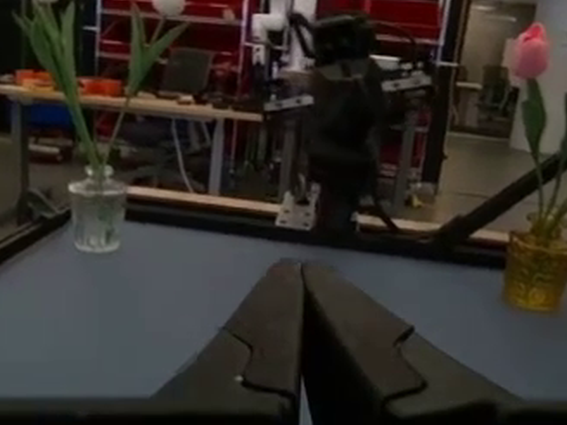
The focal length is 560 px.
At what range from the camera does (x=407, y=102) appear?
0.60 m

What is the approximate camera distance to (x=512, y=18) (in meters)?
4.85

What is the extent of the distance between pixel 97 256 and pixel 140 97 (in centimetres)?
258.6

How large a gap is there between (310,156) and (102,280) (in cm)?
31.2

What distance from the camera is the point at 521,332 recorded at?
0.58m

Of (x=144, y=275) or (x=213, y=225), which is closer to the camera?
(x=144, y=275)

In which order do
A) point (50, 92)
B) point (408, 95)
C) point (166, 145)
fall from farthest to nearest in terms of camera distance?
point (166, 145) > point (50, 92) > point (408, 95)

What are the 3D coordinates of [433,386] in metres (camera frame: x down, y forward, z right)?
(0.019, 0.062, 0.016)

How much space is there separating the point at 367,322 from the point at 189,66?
3.51 metres

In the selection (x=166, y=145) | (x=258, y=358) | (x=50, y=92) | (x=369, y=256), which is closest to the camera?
(x=258, y=358)

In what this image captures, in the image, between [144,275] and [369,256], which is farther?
[369,256]

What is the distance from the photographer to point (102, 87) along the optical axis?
9.817ft

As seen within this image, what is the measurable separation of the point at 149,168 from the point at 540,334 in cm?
372.5

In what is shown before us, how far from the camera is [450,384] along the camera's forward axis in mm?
63

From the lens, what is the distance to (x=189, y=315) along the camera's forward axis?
0.54 meters

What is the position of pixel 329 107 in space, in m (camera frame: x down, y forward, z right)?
(-0.106, 0.567, 0.046)

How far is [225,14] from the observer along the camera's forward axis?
3777mm

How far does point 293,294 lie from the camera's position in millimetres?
89

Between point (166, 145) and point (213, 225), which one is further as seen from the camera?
point (166, 145)

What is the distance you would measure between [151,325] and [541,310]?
42.7 centimetres

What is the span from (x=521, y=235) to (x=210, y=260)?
14.18 inches

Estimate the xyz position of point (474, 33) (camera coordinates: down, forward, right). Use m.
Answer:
(-1.547, 4.856, 1.646)

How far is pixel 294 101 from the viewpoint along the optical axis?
607 millimetres
